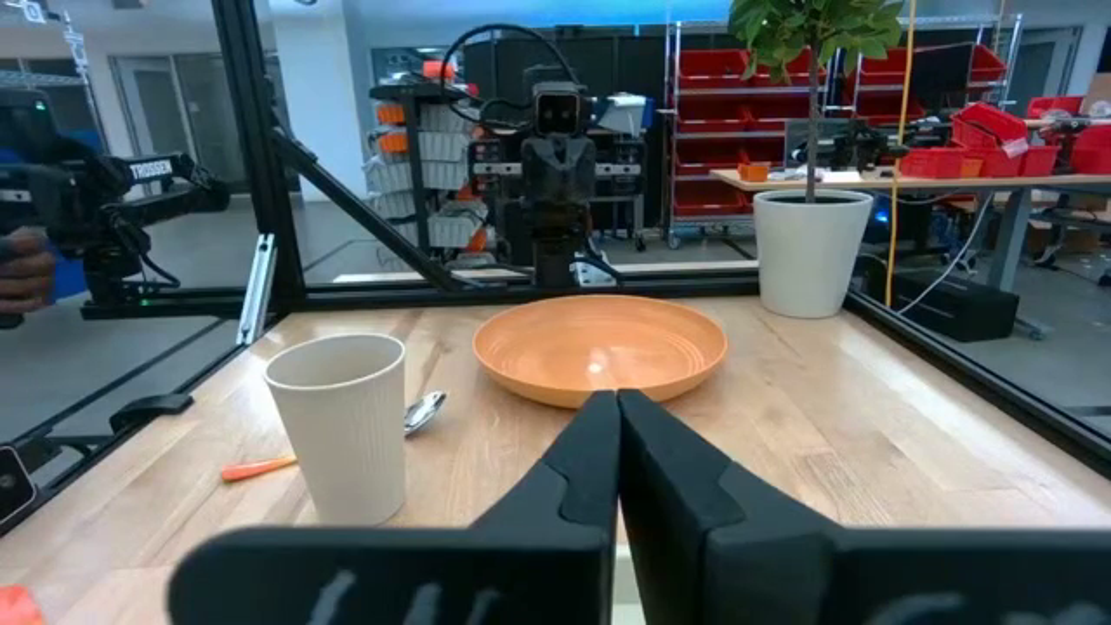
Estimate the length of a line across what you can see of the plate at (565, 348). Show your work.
Real size ≈ 23.4 cm
Edge pixels: (480, 359), (726, 339)
Size in pixels = √((726 − 480)² + (359 − 339)²) = 247 px
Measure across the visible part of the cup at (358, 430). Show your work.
Real size ≈ 6.4 cm
Edge pixels: (287, 430), (403, 430)
Size in pixels = 403 − 287 = 116 px
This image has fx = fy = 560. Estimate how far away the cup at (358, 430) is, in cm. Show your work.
Distance from the camera = focal length × real size / size in pixels = 560 × 6.4 / 116 = 30.9 cm
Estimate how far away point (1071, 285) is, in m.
3.202
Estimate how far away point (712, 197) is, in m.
3.882
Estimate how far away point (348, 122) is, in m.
4.590
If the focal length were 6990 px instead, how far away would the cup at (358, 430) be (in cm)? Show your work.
Distance from the camera = focal length × real size / size in pixels = 6990 × 6.4 / 116 = 385.7 cm
